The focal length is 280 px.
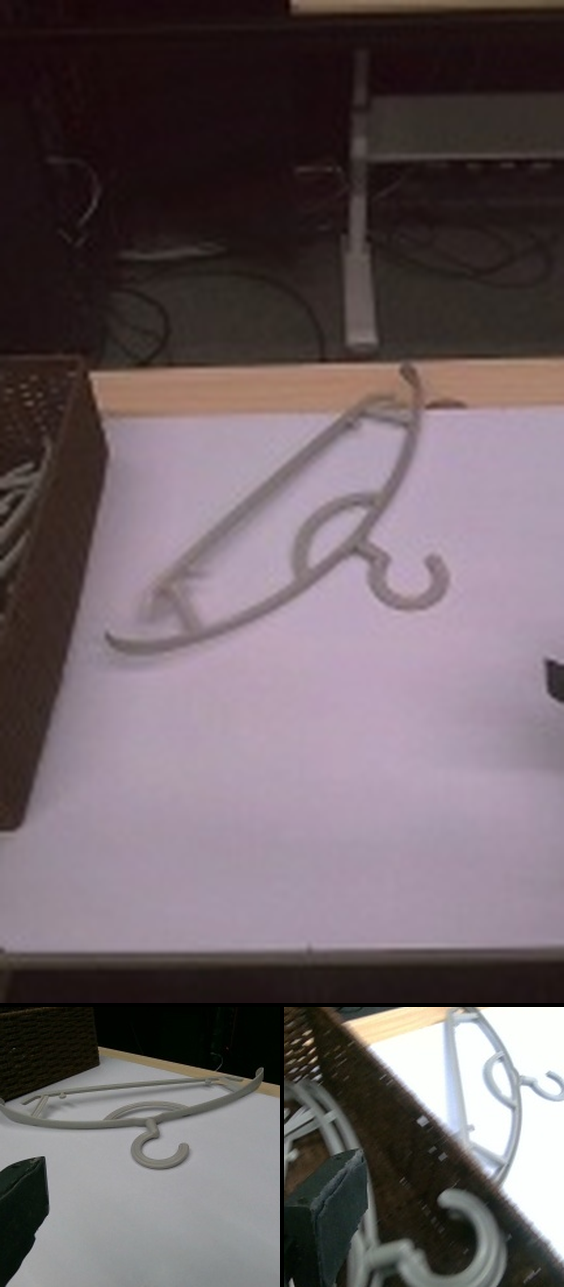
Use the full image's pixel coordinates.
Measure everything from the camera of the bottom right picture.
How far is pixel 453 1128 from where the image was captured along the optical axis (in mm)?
351

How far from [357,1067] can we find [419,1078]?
15.5cm

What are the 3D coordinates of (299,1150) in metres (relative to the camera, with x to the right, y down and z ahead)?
(-0.125, 0.003, 0.295)

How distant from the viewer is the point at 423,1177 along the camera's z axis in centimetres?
24.0

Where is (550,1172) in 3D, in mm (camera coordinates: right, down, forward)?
(154, 31, 331)

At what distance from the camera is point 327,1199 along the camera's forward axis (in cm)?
7.2

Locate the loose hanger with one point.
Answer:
[507, 1102]

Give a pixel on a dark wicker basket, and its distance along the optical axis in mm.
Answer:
(429,1154), 212 mm

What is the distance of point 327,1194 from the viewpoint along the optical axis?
0.073 metres

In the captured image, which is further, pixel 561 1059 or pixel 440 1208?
pixel 561 1059

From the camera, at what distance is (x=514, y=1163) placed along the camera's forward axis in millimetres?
332

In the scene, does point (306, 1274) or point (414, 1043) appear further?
point (414, 1043)

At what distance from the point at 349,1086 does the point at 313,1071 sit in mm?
75

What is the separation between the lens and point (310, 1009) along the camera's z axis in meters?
0.273

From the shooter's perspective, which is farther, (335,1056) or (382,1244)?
(335,1056)

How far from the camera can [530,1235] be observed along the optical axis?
5.96 inches

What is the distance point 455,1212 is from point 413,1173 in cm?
7.5

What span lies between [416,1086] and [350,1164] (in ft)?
1.020

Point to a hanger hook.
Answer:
[489,1252]

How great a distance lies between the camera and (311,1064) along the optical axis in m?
0.324
